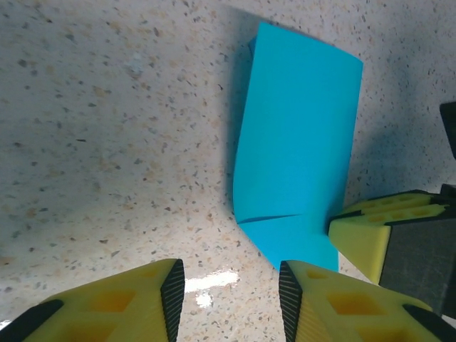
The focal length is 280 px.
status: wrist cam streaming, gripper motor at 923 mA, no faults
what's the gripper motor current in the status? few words 923 mA
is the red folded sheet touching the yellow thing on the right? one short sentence The folded sheet is blue, not red, and the yellow piece on the right does appear to touch or overlap its edge.
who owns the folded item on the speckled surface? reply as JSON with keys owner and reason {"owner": null, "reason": "can't tell ownership from the photo"}
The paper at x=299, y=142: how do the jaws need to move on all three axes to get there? Right: 1.6 inches, up: 0.4 inches and forward: 3.6 inches
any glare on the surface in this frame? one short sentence Yes, there's a small bright white reflection near the bottom, between the two gripper fingers.
